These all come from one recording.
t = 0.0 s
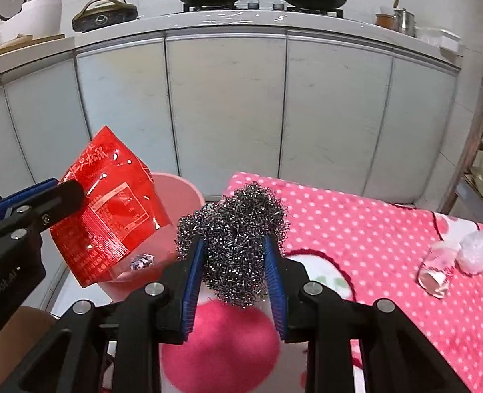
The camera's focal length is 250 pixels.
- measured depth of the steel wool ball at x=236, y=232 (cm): 11.8
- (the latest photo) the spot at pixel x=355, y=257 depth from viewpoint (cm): 28.1
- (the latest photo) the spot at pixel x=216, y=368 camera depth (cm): 18.2
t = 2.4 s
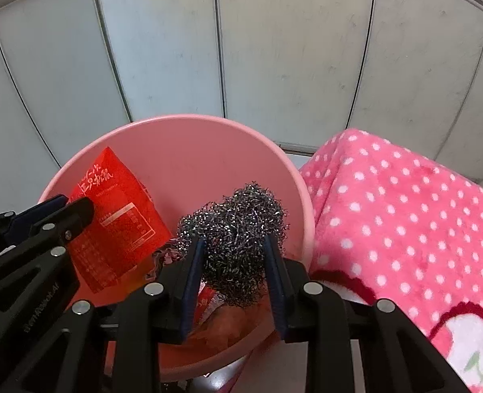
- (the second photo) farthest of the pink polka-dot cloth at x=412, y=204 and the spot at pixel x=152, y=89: spot at pixel x=152, y=89
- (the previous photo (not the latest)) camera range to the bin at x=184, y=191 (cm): 39.3
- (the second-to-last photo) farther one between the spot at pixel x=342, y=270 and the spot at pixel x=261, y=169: spot at pixel x=261, y=169
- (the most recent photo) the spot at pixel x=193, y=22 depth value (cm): 53.0
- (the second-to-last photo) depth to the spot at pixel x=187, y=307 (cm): 7.6
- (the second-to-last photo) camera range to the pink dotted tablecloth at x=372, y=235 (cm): 30.5
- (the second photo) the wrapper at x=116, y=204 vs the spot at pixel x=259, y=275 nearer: spot at pixel x=259, y=275
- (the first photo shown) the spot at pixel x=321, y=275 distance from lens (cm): 26.4
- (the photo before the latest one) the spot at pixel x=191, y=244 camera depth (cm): 10.9
